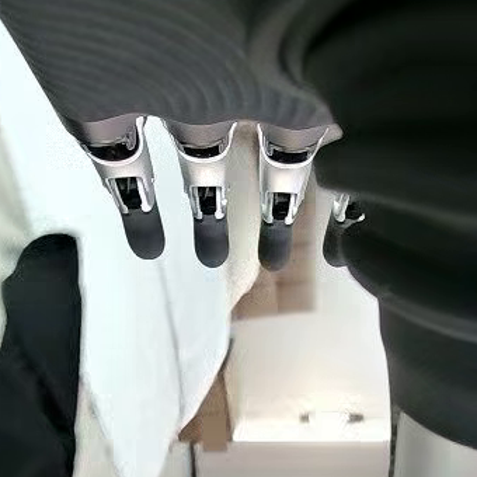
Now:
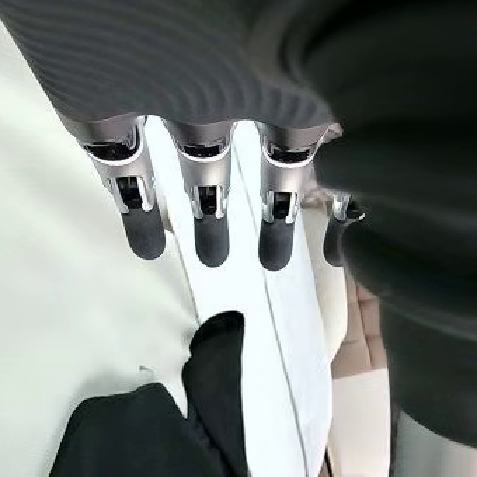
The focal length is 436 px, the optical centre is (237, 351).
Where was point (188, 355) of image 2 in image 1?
[10, 272]
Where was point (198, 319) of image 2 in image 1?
[29, 235]
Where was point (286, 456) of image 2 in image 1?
[152, 388]
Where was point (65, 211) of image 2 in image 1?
out of view
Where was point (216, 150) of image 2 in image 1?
on the gripper
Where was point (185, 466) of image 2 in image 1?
out of view
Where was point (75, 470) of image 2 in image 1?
out of view
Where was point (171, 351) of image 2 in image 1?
out of view
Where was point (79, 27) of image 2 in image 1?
on the gripper
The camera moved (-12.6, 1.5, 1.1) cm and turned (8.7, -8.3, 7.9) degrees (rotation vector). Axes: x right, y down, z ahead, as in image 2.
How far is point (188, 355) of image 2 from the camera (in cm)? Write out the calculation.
Same point in image 1: (10, 272)
Lens distortion: small
Corrected for the turn = (10, 272) rotated by (-8.7, 8.3, -7.9) degrees = (83, 367)
Parallax in x = 83 - 188 = -105 px
Pixels from centre = 83 - 237 = -154 px
Depth = (focal length · move right - pixels from centre · move ahead) / parallax = (436 · (-12.6) - (-154) · 1.1) / (-105) = (-5493.6 - (-169.4)) / (-105) = -5324.2 / (-105) = 50.7 cm
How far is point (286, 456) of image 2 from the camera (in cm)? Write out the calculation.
Same point in image 1: (152, 388)
Lens distortion: small
Corrected for the turn = (152, 388) rotated by (-8.7, 8.3, -7.9) degrees = (225, 462)
Parallax in x = 225 - 286 = -61 px
Pixels from centre = 225 - 237 = -12 px
Depth = (focal length · move right - pixels from centre · move ahead) / parallax = (436 · (-12.6) - (-12) · 1.1) / (-61) = (-5493.6 - (-13.2)) / (-61) = -5480.4 / (-61) = 89.8 cm
